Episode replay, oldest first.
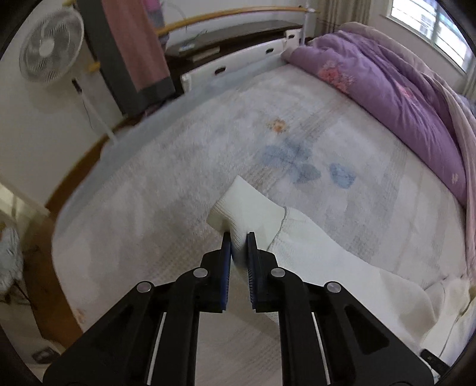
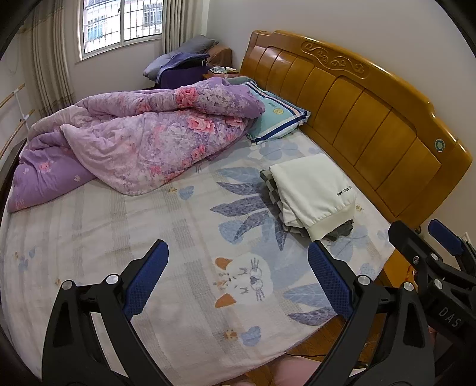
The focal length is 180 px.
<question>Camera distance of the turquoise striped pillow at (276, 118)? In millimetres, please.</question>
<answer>roughly 959 mm</answer>
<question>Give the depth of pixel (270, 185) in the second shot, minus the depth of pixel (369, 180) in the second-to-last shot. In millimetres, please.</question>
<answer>369 mm</answer>
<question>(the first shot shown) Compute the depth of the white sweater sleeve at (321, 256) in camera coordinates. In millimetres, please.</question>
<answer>roughly 211 mm</answer>
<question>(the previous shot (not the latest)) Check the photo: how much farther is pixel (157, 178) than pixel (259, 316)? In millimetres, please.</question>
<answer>roughly 106 mm</answer>
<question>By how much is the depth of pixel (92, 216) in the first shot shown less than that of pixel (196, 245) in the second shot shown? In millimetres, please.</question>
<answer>256 mm</answer>
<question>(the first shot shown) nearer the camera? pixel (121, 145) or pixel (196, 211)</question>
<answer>pixel (196, 211)</answer>
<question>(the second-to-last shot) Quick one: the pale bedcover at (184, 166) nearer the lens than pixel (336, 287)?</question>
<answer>no</answer>
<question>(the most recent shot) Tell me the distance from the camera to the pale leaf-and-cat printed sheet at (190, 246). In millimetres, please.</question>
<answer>roughly 553 mm</answer>
